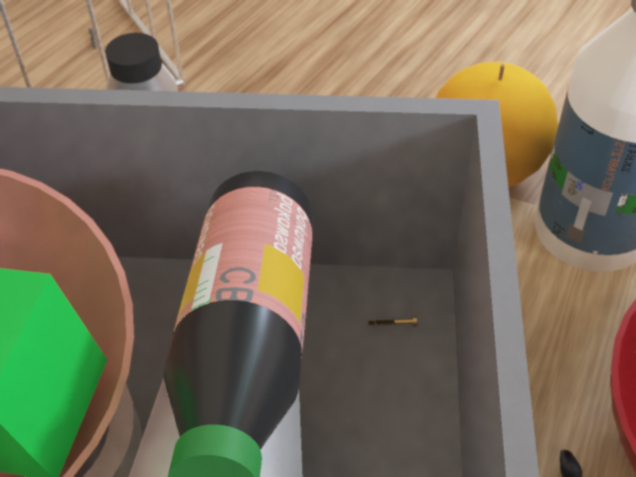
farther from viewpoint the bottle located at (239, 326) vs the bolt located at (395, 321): the bolt
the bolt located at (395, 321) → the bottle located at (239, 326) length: 175 mm
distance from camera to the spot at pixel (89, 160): 451 mm
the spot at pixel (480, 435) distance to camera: 359 mm
